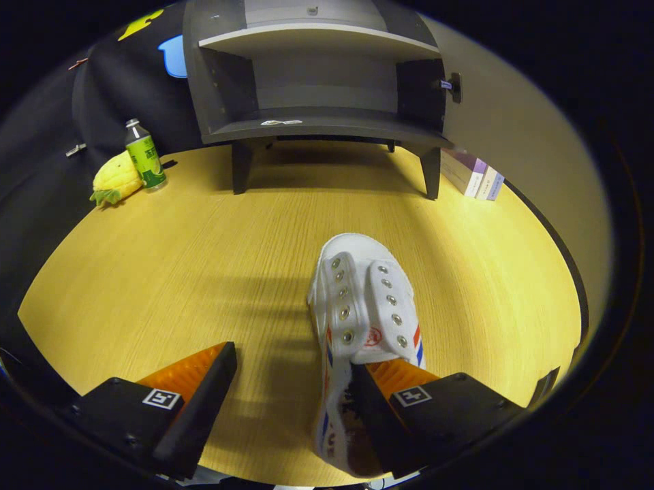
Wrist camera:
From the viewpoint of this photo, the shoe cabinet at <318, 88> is 16.4 inches away.
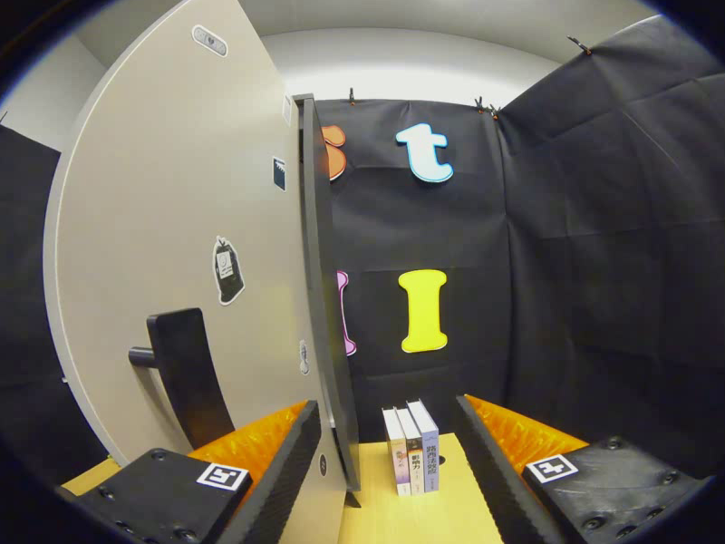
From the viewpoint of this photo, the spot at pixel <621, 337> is 20.8 inches away.
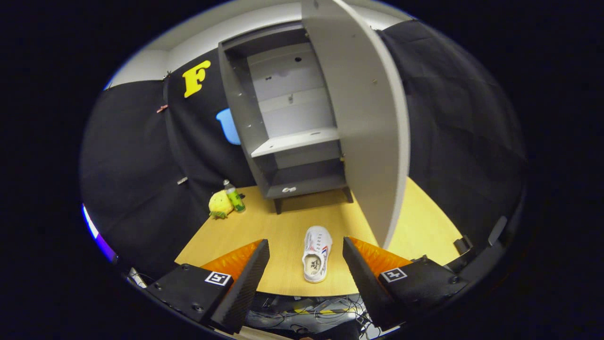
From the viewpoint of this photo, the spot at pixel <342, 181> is 23.3 inches away.
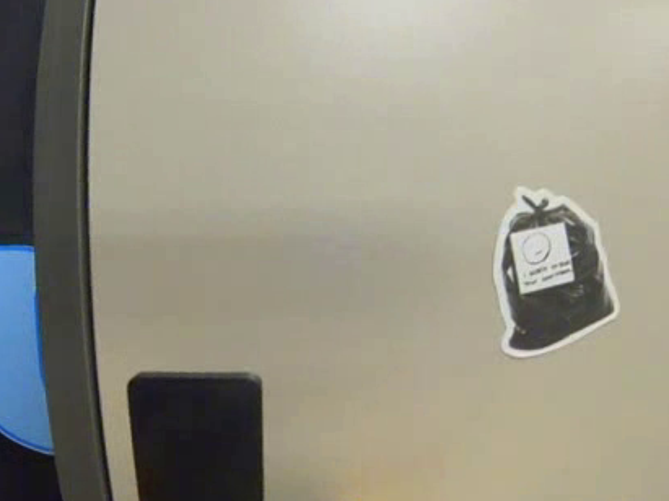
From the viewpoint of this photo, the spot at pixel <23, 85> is 21.4 inches away.
